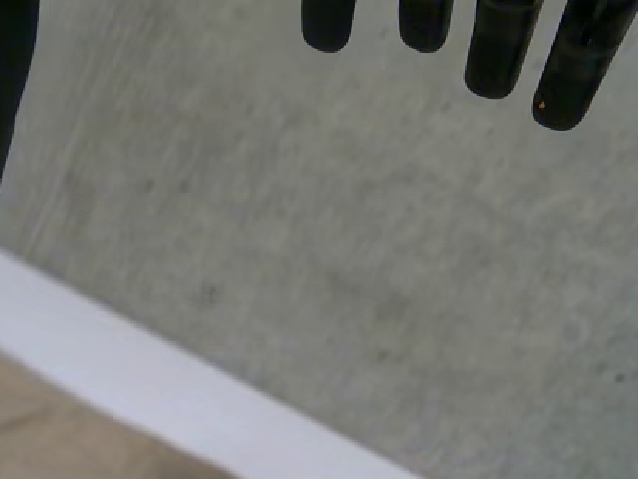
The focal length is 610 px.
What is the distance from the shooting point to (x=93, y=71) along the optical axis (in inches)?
25.35

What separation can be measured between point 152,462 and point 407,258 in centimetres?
34.0

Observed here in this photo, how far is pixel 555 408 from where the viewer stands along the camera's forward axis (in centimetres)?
64.8

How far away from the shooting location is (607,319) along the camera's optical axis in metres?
0.627

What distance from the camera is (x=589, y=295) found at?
2.055ft

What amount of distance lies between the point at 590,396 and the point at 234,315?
391 millimetres

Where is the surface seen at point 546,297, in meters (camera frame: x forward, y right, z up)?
(0.632, 0.235, -0.060)

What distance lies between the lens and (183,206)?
0.659 metres

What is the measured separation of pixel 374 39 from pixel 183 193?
0.255 m

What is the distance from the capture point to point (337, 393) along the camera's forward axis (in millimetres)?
676

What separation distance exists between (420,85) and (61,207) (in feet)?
1.346

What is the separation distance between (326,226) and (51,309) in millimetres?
301

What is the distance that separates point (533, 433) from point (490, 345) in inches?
4.33

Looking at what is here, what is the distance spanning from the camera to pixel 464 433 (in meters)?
0.665

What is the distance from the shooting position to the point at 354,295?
65.6cm

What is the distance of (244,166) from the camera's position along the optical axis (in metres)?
0.646

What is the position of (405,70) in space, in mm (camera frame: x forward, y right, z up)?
(614, 86, 168)

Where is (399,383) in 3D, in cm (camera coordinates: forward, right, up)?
(66.5, 8.8, -15.9)
